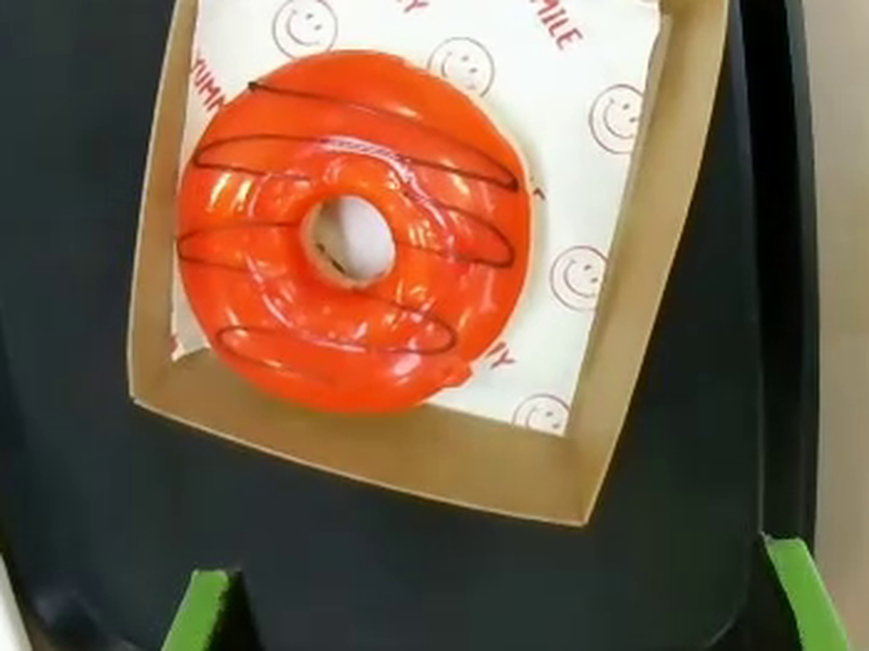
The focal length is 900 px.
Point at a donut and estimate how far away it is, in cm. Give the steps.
Position in the image: (338, 125)
Endpoints: (353, 53), (353, 411)
Span in the image = 411 - 53 = 358 px
Real span ≈ 9.0 cm
Distance = focal length · real span / span in the image = 900 · 9.0 / 358 = 22.6 cm
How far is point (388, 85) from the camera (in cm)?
21.1
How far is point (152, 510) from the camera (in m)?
0.29
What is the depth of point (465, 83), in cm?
22.6
